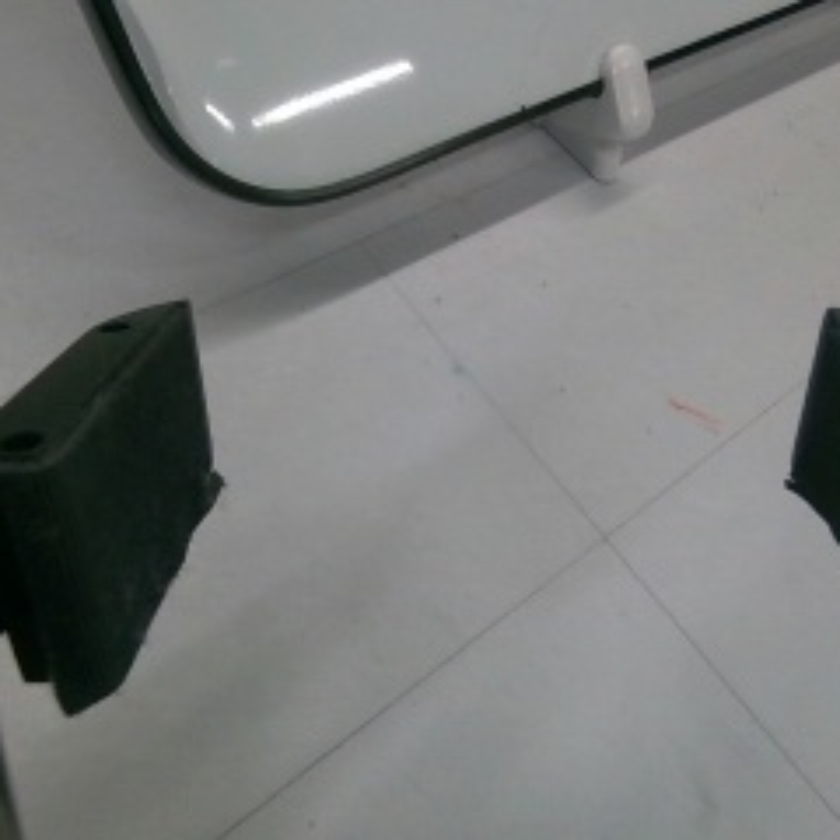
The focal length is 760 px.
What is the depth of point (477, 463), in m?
0.166
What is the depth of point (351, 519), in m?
0.154
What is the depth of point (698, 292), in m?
0.203
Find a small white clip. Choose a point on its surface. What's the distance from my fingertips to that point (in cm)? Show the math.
Where the fingertips would meet: pixel (492, 387), depth ≈ 10.8 cm
Small white clip: pixel (600, 124), depth ≈ 20.2 cm
Ahead = object depth − fingertip depth = 20.2 − 10.8 = 9.4 cm
Right of the fingertips ≈ 3.3 cm
Down from the fingertips ≈ -7.4 cm
Distance = √(ahead² + right² + down²) = √(9.4² + 3.3² + (-7.4)²) = 12.4 cm
